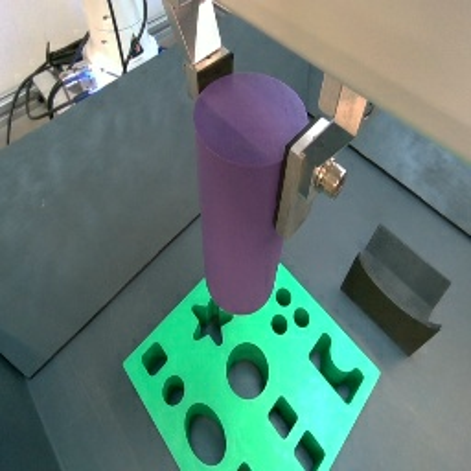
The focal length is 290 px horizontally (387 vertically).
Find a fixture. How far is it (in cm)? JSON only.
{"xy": [396, 287], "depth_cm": 45.9}
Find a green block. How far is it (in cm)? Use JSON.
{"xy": [258, 381], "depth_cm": 38.8}
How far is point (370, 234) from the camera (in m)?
0.510
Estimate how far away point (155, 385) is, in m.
0.344
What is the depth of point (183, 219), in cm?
50.5
